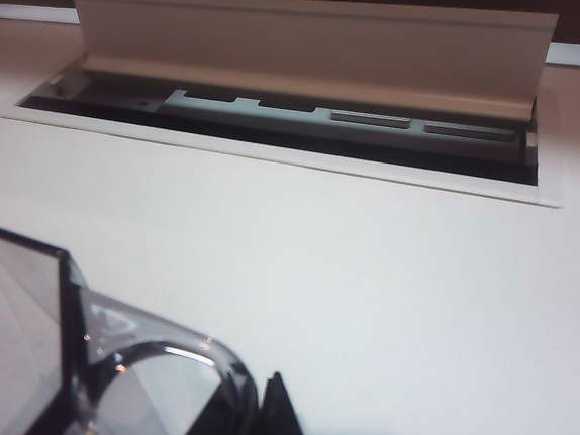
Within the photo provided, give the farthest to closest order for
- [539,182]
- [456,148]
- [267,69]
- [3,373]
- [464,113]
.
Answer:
[267,69] > [464,113] > [456,148] > [539,182] > [3,373]

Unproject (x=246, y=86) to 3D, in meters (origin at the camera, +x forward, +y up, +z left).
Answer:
(0.360, 0.103, 0.034)

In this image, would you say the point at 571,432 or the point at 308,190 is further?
the point at 308,190

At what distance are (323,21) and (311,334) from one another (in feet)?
0.73

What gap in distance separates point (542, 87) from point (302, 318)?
0.24 m

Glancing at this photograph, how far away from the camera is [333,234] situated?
0.24m

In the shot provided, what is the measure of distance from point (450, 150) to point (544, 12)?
119 mm

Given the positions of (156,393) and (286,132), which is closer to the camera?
(156,393)

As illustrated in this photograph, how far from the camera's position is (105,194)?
28.1cm

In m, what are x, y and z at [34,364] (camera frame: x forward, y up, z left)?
(0.195, -0.062, 0.107)

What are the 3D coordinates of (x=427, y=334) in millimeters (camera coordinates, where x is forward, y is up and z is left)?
(195, -50, -59)

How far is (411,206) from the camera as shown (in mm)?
249

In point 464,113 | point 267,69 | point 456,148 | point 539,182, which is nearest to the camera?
point 539,182

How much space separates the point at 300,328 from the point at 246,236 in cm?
6.4

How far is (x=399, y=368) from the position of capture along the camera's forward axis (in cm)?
18.6

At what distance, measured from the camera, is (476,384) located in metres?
0.18

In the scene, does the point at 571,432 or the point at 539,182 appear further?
the point at 539,182

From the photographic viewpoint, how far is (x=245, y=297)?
0.22 metres

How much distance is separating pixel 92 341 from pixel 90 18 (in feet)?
1.02

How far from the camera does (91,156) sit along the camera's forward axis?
31.0 centimetres

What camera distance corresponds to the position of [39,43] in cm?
45.0

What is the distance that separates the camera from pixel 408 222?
241 millimetres

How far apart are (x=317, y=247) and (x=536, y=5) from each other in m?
0.22
